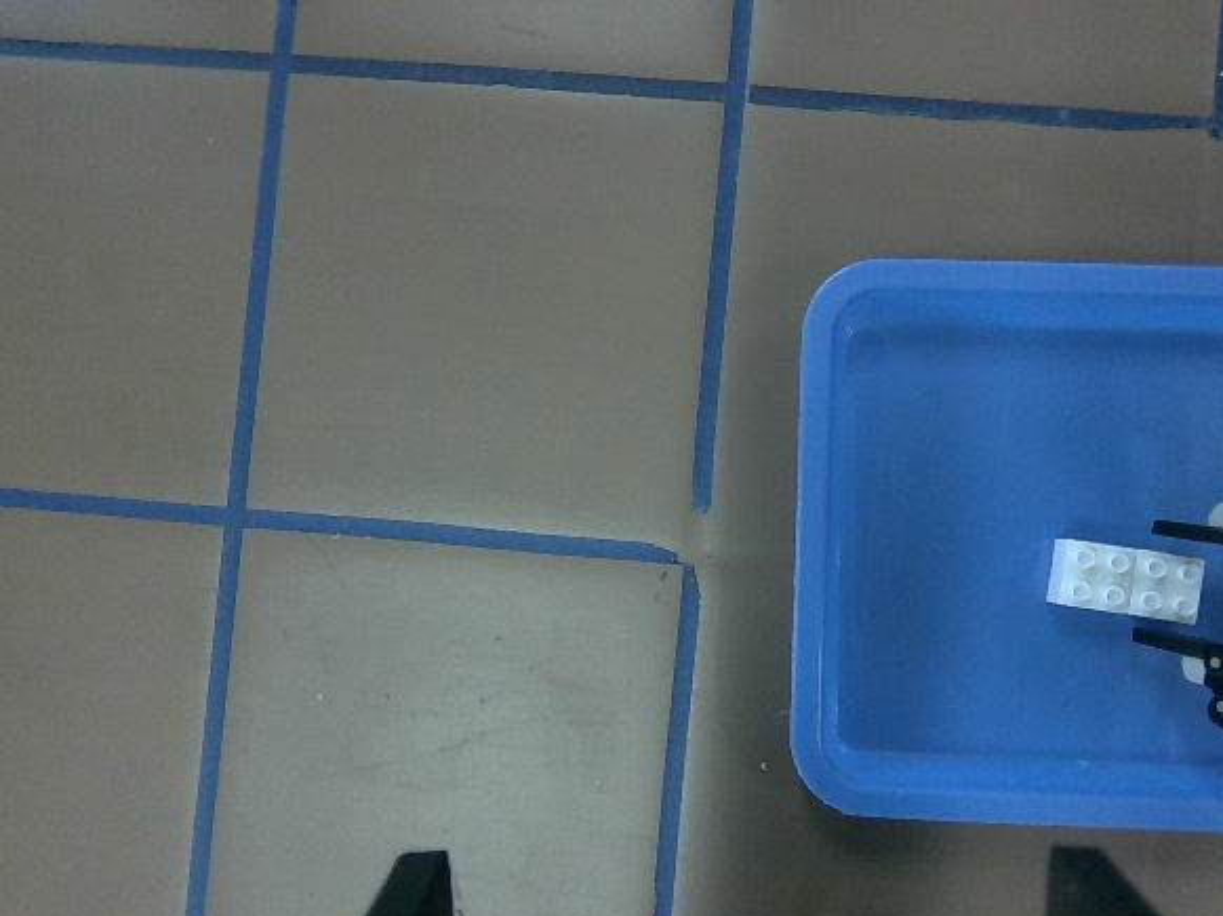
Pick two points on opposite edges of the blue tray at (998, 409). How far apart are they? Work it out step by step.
Physical size ≈ 26.3 cm
Opposite edges: (1067, 824), (1081, 266)
Apparent size = √((1081 - 1067)² + (824 - 266)²) = 558 px
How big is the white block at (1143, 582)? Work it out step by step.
Physical size ≈ 6.9 cm
Opposite edges: (1052, 569), (1198, 591)
Apparent size = √((1198 - 1052)² + (591 - 569)²) = 148 px
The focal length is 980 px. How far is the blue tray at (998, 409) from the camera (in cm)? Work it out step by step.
Distance from the camera = focal length · physical size / apparent size = 980 · 26.3 / 558 = 46.2 cm
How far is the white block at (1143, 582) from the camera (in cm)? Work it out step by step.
Distance from the camera = focal length · physical size / apparent size = 980 · 6.9 / 148 = 45.7 cm
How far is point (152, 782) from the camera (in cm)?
50.8
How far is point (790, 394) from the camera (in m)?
0.500
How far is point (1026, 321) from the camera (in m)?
0.492
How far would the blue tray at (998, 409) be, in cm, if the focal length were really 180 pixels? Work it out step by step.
Distance from the camera = focal length · physical size / apparent size = 180 · 26.3 / 558 = 8.5 cm
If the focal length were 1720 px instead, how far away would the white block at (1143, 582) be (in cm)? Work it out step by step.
Distance from the camera = focal length · physical size / apparent size = 1720 · 6.9 / 148 = 80.2 cm
